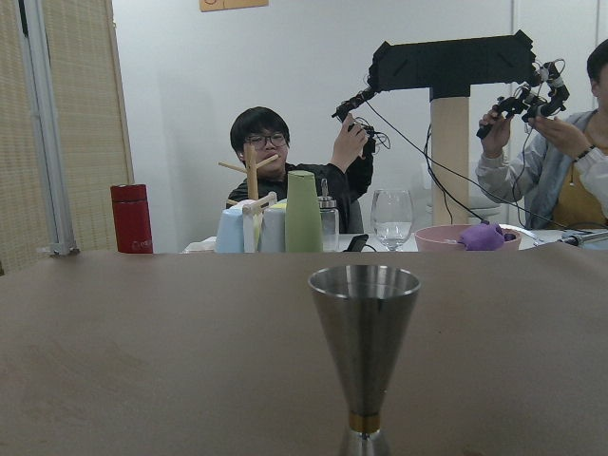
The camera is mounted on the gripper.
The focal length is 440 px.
Looking through the camera, the spot at (293, 96) is about 2550 mm away.
Looking through the camera, the spot at (172, 329) is about 448 mm away.
Looking through the camera, the spot at (540, 31) is about 2323 mm away.
Looking through the camera, the spot at (417, 18) is about 2397 mm away.
